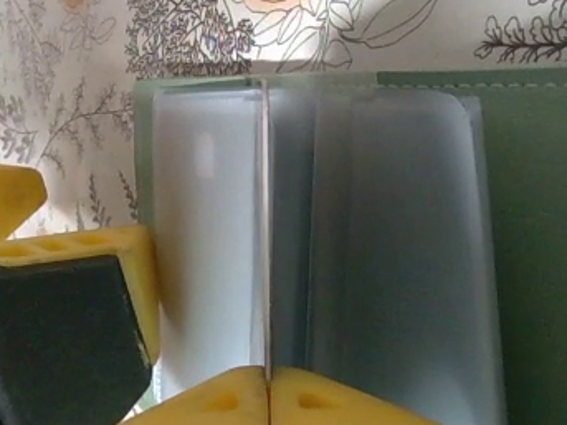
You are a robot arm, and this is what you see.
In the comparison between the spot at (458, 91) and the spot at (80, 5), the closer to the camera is the spot at (458, 91).
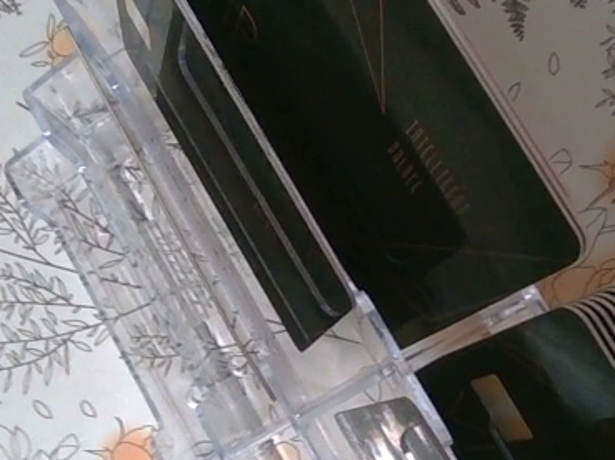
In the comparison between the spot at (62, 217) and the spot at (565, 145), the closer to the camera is the spot at (565, 145).
